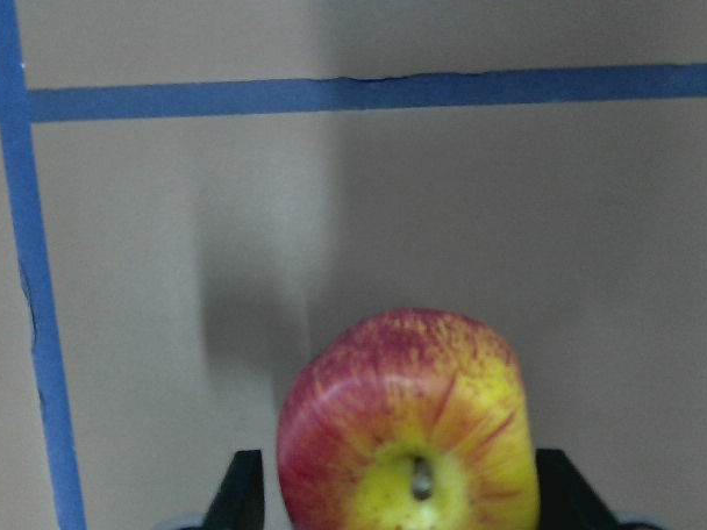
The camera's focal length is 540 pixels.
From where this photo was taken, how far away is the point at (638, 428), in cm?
Around 18.1 centimetres.
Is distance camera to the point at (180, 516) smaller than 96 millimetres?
No.
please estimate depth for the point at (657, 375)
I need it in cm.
Close to 17.7 centimetres.
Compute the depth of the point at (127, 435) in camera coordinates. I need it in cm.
Its depth is about 18.4 centimetres.
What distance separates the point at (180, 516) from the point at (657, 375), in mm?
It comes to 171 millimetres.
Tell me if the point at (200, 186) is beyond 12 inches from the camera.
No.
